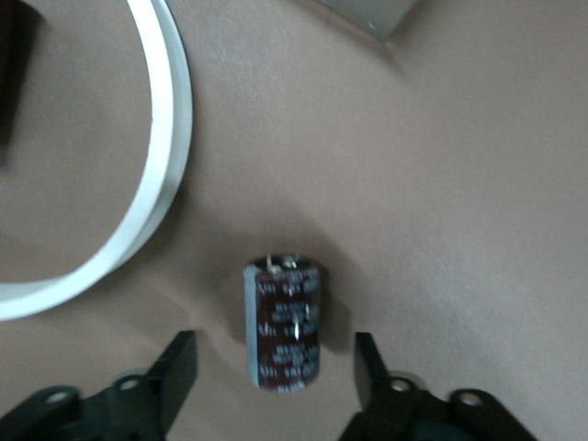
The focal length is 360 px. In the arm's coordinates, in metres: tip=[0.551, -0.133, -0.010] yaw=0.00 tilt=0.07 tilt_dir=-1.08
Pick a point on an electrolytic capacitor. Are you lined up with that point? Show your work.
Electrolytic capacitor: at (285, 323)
Where the gripper would land: (274, 359)
Offset right in the picture ≈ 0.006 m
Offset up in the picture ≈ 0.030 m
Picture right, in the arm's axes = (cos(yaw), sin(yaw)) = (cos(0.00), sin(0.00)) = (1.000, 0.000)
Picture up, in the arm's axes = (-sin(yaw), cos(yaw)) = (0.000, 1.000)
Move = offset right × picture right + offset up × picture up = 0.006 × (1.000, 0.000) + 0.030 × (0.000, 1.000) = (0.006, 0.030) m
New position = tip + move = (0.551, -0.133) + (0.006, 0.030) = (0.557, -0.103) m
Length of the move = √(0.006² + 0.030²) = 0.031 m
Lined up (within 0.02 m)? 0.031 ≥ 0.02, so no
